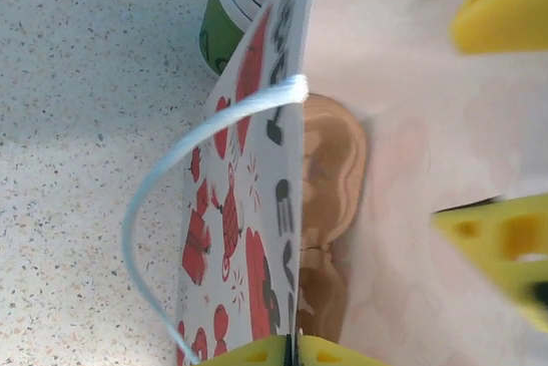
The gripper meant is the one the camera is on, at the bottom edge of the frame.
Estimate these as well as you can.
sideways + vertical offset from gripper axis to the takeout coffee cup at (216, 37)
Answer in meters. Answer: 0.058 left and 0.057 up
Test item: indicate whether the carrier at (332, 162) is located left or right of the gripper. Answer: right
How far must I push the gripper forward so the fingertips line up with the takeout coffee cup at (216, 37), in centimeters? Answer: 24.8
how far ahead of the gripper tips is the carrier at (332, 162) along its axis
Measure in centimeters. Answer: 20.0
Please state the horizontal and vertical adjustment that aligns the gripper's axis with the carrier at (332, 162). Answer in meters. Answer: 0.028 right and 0.024 down
